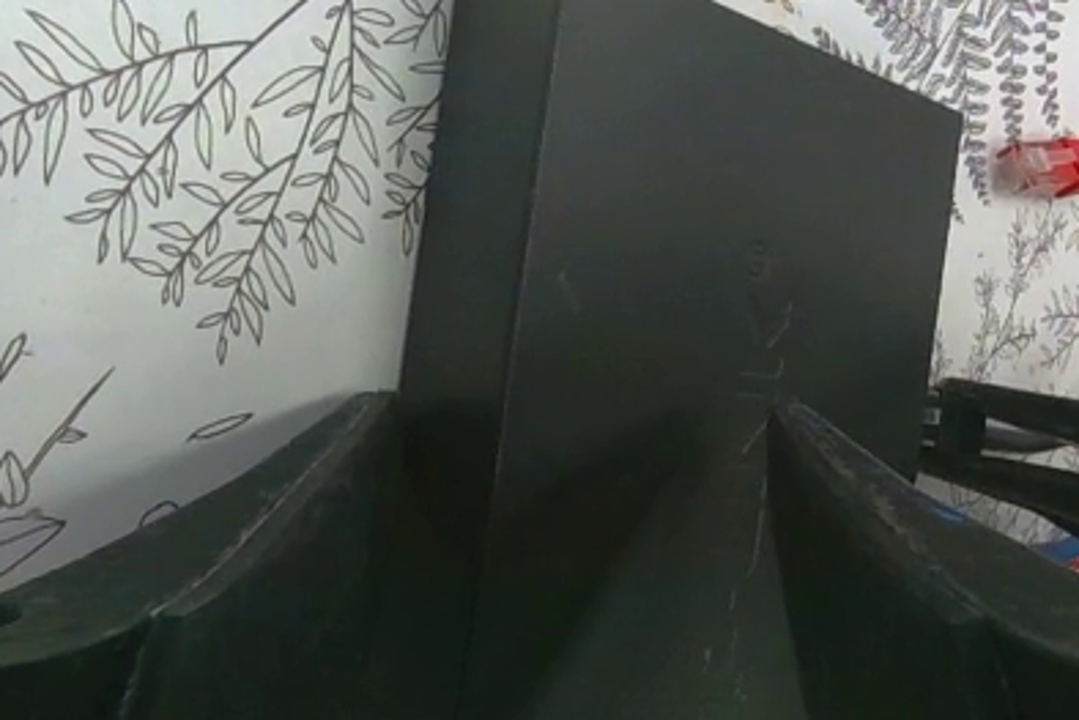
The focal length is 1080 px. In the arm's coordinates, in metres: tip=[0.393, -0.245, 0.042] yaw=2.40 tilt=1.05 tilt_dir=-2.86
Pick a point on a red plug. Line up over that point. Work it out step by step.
Red plug: pixel (1047, 168)
Spot straight below the gripper: (582, 424)
Error right in the image ≈ 0.153 m
Error up in the image ≈ 0.044 m
Image right, in the arm's axes = (cos(yaw), sin(yaw)) = (cos(2.40), sin(2.40)) = (-0.737, 0.675)
Image up, in the arm's axes = (-sin(yaw), cos(yaw)) = (-0.675, -0.737)
Move = error right · image right + error up · image up = 0.153 · (-0.737, 0.675) + 0.044 · (-0.675, -0.737) = (-0.142, 0.071) m
New position = tip + move = (0.393, -0.245) + (-0.142, 0.071) = (0.251, -0.174) m
Distance to move = √((-0.142)² + 0.071²) = 0.159 m
Lined up already (within 0.02 m)? 0.159 ≥ 0.02, so no
